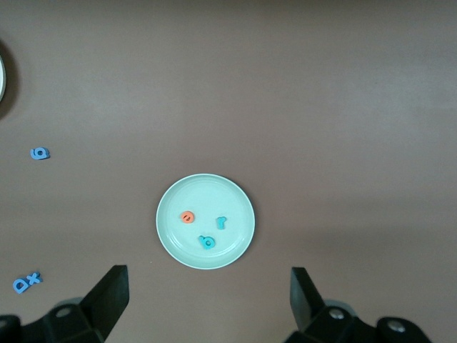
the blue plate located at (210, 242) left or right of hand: left
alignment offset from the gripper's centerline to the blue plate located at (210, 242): left 2.7 centimeters and down 13.2 centimeters
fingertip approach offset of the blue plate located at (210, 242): 39.6 centimeters
